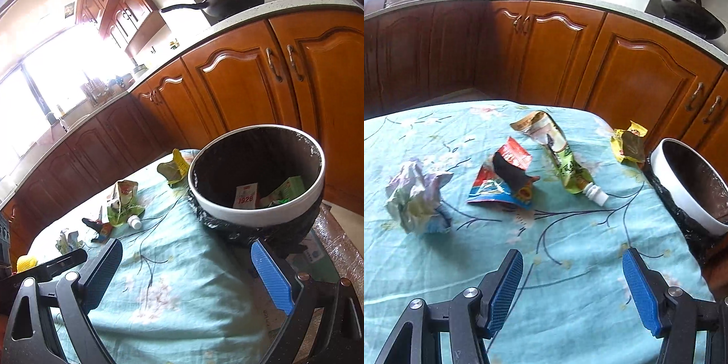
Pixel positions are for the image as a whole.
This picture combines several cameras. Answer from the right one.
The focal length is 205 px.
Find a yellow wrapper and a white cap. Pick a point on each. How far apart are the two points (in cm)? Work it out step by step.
Yellow wrapper: pixel (629, 143), depth ~ 27.6 cm
White cap: pixel (596, 195), depth ~ 22.1 cm
Difference in the image plane ~ 9.3 cm
Depth difference = 27.6 - 22.1 = 5.5 cm
Total distance = sqrt(difference in the image plane**2 + depth difference**2) = sqrt(9.3**2 + 5.5**2) = 10.8 cm
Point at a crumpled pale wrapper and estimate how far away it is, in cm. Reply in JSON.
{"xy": [415, 199], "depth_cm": 11.5}
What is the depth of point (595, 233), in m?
0.20
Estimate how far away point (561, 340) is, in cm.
13.0
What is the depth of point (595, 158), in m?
0.28
